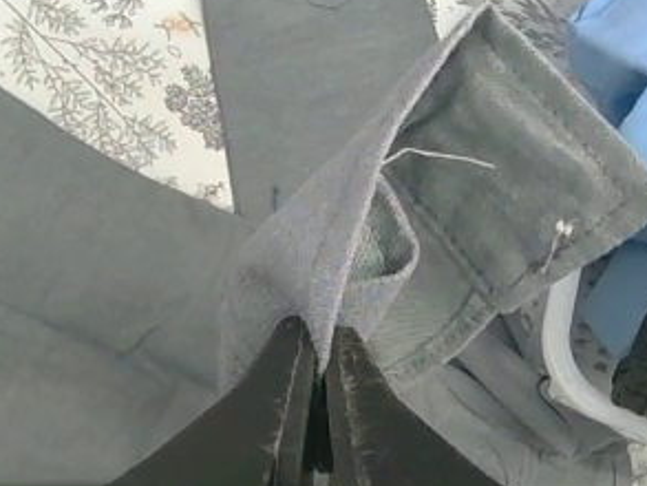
Which is farther from the spot the photo was taken from, the surface at (x=480, y=409) or the surface at (x=528, y=195)?
the surface at (x=480, y=409)
Find the distance between the surface at (x=177, y=226) and the camera.
0.473 metres
For this image, determine the depth of the surface at (x=202, y=241).
0.475 metres
please estimate depth for the surface at (x=455, y=370)
0.498 metres
From the camera, how far is the surface at (x=173, y=85)?
0.491 metres
Depth reading at the surface at (x=73, y=462)?
0.435 metres
Now find how far the surface at (x=177, y=226) is from the surface at (x=480, y=409).
0.201 metres
